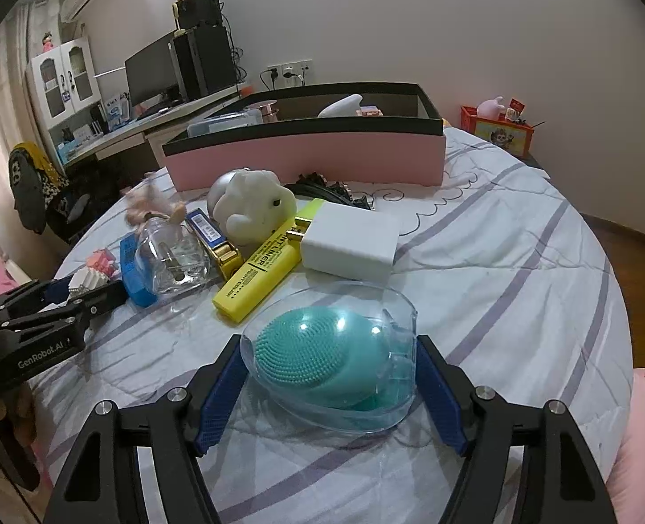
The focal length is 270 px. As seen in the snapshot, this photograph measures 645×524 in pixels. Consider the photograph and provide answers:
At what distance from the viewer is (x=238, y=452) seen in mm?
87

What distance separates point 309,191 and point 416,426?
18.3cm

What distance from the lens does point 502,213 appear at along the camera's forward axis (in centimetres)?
17.6

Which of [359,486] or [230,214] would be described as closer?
[359,486]

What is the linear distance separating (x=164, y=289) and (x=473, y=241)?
20.1 cm

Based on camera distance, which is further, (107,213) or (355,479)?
(107,213)

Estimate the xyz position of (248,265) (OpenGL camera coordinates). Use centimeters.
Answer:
(-4.3, -0.2, -15.6)

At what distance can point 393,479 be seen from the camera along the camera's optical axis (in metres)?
0.073

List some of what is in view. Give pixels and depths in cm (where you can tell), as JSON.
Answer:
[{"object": "clear case", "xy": [329, 364]}, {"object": "white charger", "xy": [352, 241], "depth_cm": 14.3}, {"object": "yellow highlighter", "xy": [258, 271], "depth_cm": 15.2}]

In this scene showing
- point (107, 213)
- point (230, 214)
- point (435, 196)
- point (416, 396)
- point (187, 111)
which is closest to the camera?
point (416, 396)

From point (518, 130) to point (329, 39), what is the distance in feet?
3.179

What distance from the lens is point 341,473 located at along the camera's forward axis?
78mm

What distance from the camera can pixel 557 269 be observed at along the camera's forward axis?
129mm

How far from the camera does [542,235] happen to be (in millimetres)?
153

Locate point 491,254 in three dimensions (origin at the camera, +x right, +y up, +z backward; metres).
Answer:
(0.104, 0.005, -0.147)

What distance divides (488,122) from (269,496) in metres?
1.312

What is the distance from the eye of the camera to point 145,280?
152 millimetres

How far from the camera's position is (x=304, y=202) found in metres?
0.216
